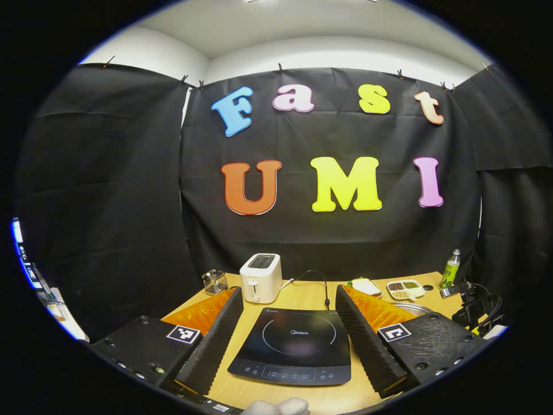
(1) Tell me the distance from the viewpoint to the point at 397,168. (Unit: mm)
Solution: ~746 millimeters
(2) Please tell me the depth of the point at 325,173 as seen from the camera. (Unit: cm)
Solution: ~82.4 centimeters
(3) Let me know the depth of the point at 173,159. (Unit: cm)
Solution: ~83.8 centimeters
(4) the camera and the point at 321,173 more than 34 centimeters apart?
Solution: yes
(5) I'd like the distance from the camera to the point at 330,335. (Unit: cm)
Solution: ~34.5 centimeters
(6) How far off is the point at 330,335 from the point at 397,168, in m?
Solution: ~0.850 meters
